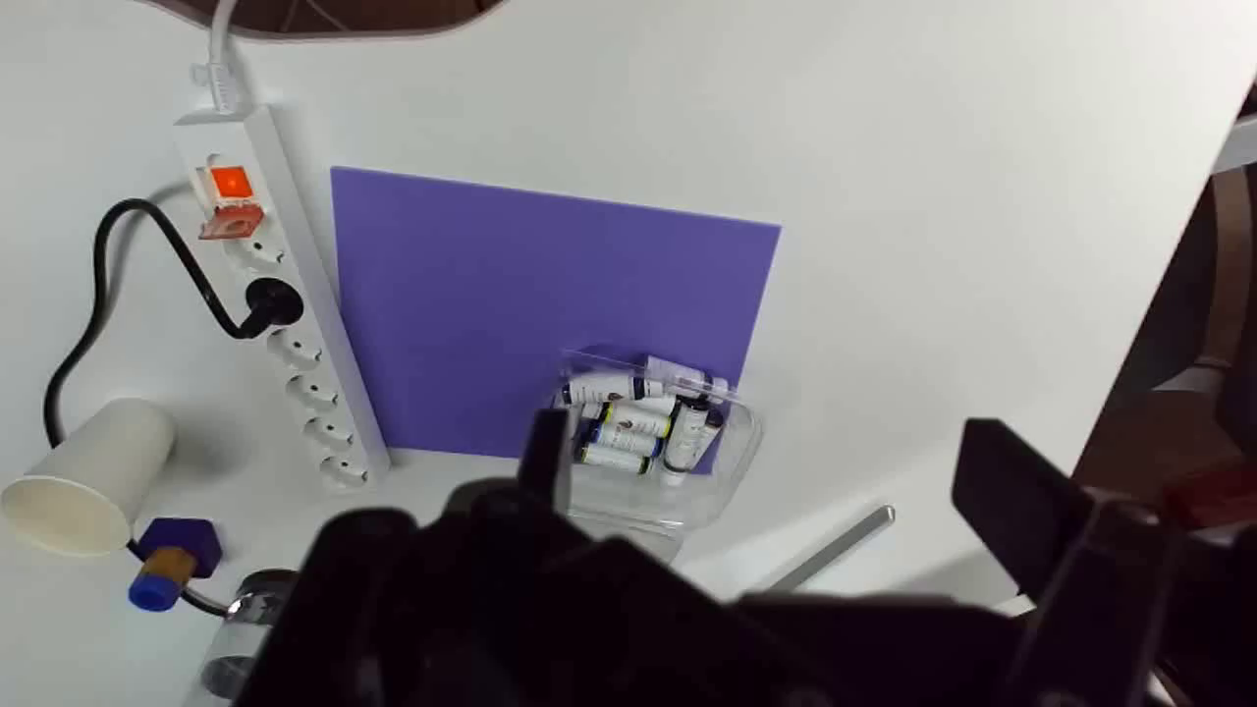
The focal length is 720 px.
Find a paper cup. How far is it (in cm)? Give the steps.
Position in the image: (92, 477)
Opposite edges: (65, 441), (133, 524)
Span in the image = √((133 − 65)² + (524 − 441)²) = 107 px
Physical span ≈ 8.5 cm
Distance = focal length × physical span ÷ span in the image = 720 × 8.5 ÷ 107 = 57.2 cm
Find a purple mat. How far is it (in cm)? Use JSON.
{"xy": [530, 285], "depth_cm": 56.9}
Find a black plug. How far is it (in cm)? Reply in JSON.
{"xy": [274, 301], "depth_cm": 51.0}
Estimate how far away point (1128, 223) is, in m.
0.565
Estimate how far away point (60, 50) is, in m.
0.457
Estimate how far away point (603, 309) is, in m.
0.585
